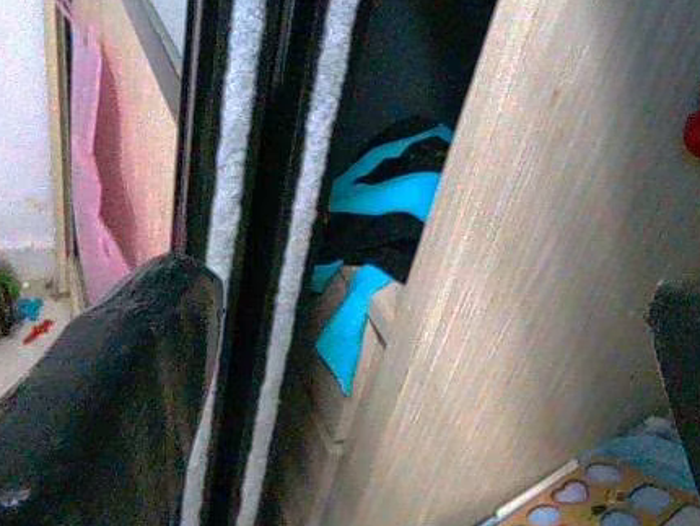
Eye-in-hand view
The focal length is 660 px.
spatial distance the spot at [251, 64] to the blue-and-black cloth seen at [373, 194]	10.1 inches
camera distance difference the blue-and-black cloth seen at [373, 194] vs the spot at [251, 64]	9.8 inches
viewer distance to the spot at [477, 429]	20.1 inches
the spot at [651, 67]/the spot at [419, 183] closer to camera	The spot at [651, 67]
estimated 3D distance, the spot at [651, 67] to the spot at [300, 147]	8.1 inches
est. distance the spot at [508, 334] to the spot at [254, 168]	9.5 inches
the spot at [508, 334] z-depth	17.7 inches
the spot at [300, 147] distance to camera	11.0 inches
